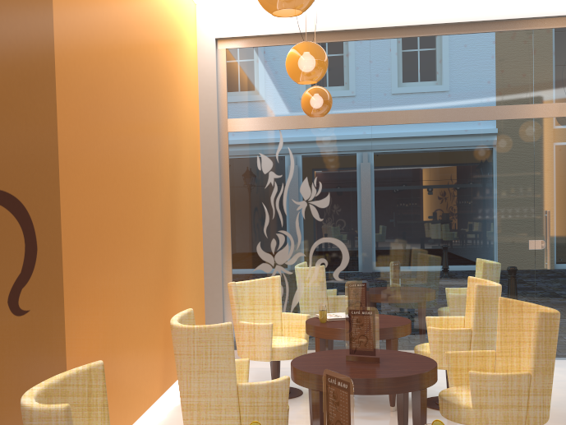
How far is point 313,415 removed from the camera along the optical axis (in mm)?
4118

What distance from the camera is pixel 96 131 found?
15.0 feet

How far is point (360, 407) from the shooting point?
19.4 feet

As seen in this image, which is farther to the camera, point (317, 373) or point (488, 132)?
point (488, 132)

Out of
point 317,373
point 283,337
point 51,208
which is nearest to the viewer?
point 51,208

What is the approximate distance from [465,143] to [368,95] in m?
1.12

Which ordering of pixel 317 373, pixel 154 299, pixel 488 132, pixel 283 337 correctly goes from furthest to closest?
pixel 488 132 → pixel 283 337 → pixel 154 299 → pixel 317 373

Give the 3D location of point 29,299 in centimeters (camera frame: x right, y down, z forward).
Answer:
(-124, 43, 349)

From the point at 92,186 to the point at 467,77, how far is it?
185 inches

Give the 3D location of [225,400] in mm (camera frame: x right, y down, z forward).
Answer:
(-311, 1019, 3892)

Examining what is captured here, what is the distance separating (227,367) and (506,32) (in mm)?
5375

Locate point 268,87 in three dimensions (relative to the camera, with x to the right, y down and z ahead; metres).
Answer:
(-0.16, -1.35, 7.96)

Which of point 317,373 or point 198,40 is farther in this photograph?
point 198,40

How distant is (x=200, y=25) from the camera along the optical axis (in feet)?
26.0

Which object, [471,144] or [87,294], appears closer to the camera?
[87,294]

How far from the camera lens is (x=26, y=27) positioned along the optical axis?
11.8 ft

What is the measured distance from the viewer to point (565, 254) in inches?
303

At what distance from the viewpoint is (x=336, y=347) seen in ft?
25.9

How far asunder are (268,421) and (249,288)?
2764 millimetres

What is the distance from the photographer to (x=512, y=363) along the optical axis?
15.3 feet

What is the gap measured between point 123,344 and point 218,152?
336 centimetres

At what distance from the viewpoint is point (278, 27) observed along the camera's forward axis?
786 cm

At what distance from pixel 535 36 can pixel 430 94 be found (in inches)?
45.9
